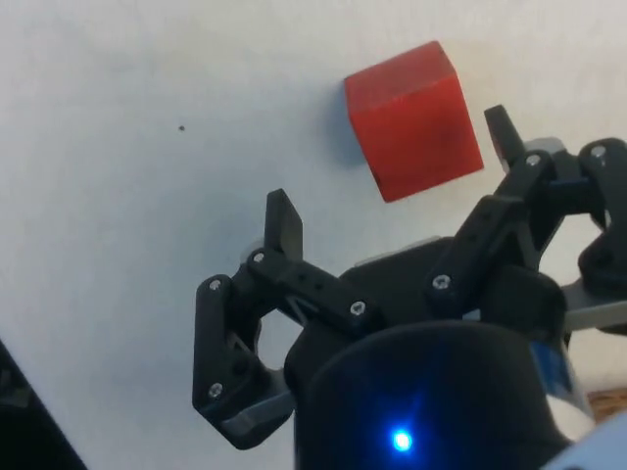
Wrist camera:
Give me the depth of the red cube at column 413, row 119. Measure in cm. About 25.9 cm
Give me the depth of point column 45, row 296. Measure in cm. About 38.1 cm
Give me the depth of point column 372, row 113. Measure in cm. About 25.9 cm
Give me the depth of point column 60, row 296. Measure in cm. About 38.1 cm
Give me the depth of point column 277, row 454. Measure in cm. About 46.8 cm
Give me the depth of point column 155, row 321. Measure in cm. About 39.3 cm
